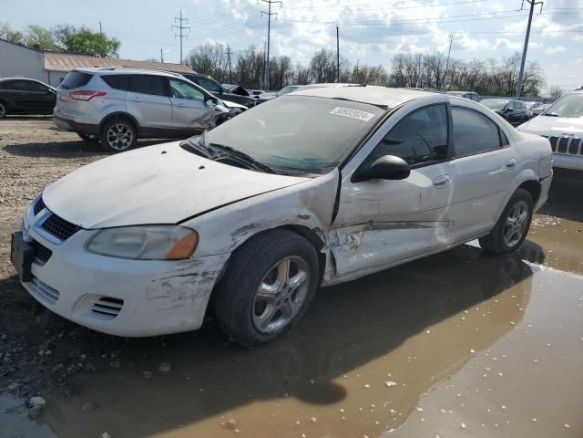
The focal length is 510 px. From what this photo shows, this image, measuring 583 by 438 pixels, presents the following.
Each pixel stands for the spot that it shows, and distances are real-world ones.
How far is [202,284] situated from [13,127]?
45.6ft

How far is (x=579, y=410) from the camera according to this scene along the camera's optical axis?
290 cm

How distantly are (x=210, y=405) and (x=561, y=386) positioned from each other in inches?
83.8

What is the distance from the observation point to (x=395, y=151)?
3.82 metres

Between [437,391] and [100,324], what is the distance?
195 centimetres

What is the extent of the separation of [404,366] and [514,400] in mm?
647

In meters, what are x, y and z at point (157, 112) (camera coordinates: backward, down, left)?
(-10.62, -2.22, 2.81)

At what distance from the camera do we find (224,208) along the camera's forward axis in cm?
288

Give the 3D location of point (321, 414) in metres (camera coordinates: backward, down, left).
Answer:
(-2.70, 1.04, -0.16)

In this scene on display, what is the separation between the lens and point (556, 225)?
6.88 m

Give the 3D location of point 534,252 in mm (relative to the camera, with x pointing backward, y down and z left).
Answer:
(-5711, 374, -2733)

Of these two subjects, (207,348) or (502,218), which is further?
(502,218)

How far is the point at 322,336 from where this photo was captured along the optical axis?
3494 millimetres

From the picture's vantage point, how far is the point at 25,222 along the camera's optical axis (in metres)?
3.27

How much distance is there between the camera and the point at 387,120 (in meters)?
3.80

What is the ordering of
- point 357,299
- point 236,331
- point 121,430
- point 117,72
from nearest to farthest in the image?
point 121,430 → point 236,331 → point 357,299 → point 117,72

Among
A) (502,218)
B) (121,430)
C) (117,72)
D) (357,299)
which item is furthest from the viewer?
(117,72)

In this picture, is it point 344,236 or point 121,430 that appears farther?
point 344,236

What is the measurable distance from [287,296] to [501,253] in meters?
3.00

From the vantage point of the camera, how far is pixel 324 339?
11.3ft

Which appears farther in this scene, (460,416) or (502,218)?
(502,218)

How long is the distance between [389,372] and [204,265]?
1.33 metres

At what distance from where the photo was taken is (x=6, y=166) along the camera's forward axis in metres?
8.07
